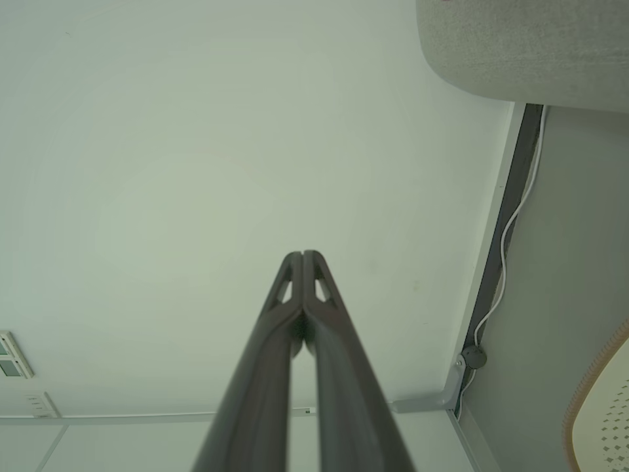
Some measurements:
Prompt: How far is the spot at 150,448 from where the picture was taken?
Response: 78.2 centimeters.

Prompt: Determine the additional camera distance of the spot at 460,329 over the spot at 276,23.
Response: 32.9 centimeters.

Prompt: If I'm looking through this camera, how far away is the spot at 0,35?
Response: 43.6 centimeters.

Prompt: closest to cam between the spot at 48,362 and the spot at 395,122?
Response: The spot at 395,122.

Prompt: From the camera, how far is the spot at 524,366?
Response: 68.1 centimeters.

Prompt: What's the length of the vector from the spot at 524,366 to the spot at 0,35?
Response: 109.8 centimeters.

Prompt: Estimate the true distance between the spot at 276,23 and the spot at 150,448.
Response: 97.8 centimeters.

